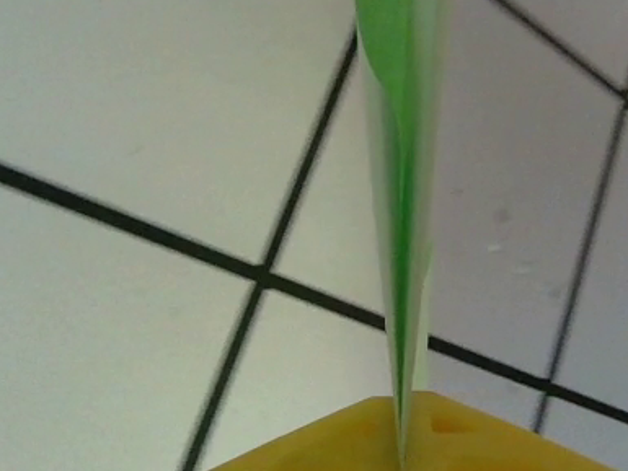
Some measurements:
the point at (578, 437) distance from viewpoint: 20.0 cm
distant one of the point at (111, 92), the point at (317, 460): the point at (111, 92)
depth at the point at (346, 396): 16.3 cm
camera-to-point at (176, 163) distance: 14.3 cm
